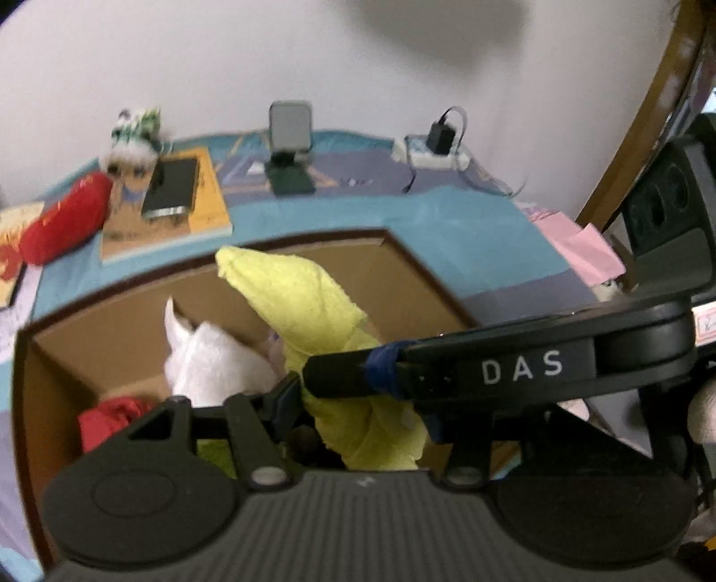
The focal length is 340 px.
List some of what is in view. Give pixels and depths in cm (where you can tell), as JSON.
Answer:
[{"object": "red cloth", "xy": [112, 417], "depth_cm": 15.9}, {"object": "blue bedspread", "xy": [447, 219], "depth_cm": 51.3}, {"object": "red cushion", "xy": [61, 219]}, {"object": "dark phone", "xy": [172, 188], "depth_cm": 39.4}, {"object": "power strip", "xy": [429, 160], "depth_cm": 62.1}, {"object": "phone stand", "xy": [289, 148], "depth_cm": 45.9}]

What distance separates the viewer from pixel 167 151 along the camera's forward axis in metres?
0.456

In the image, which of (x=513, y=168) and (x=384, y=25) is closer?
(x=384, y=25)

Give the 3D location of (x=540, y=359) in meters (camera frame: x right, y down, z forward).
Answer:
(0.040, 0.014, 0.069)

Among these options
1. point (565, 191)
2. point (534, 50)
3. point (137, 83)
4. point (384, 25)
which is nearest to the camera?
point (137, 83)

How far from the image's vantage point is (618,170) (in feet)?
3.578

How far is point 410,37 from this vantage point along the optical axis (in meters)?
0.479

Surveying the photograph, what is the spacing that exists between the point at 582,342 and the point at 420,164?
62.3 centimetres

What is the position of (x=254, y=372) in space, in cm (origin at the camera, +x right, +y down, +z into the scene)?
(-7.2, 4.9, 20.4)

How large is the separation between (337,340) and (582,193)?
1.489 m

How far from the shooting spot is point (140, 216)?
0.354 metres

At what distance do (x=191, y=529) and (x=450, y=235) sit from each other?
49.4 cm

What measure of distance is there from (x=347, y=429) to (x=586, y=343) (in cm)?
10.1

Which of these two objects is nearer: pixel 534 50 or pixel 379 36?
pixel 379 36

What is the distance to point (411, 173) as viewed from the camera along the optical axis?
59.7 centimetres

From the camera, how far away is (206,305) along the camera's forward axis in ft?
0.768

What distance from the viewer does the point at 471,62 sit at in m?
0.562

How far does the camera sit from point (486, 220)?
1.803ft
